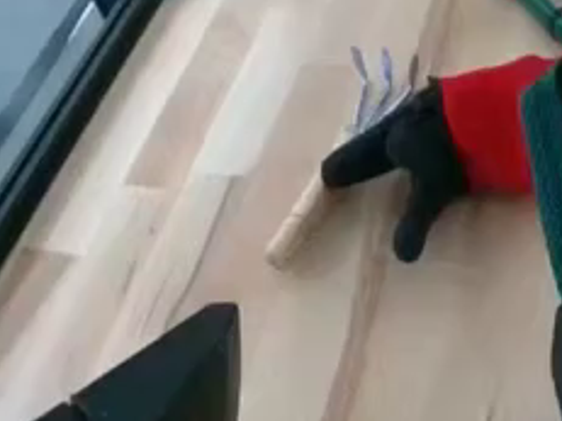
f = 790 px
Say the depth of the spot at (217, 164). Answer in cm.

The spot at (217, 164) has a depth from the camera of 49.3 cm.

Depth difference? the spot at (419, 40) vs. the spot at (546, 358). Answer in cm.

The spot at (419, 40) sits deeper in the scene than the spot at (546, 358), by 15.1 cm.

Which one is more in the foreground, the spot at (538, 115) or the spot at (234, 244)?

Of the spot at (538, 115) and the spot at (234, 244), the shallower in depth is the spot at (538, 115).

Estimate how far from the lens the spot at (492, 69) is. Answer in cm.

From where the picture was taken, the spot at (492, 69) is about 40.6 cm away.

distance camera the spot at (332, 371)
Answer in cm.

Measured from the camera, the spot at (332, 371) is 38.5 cm away.

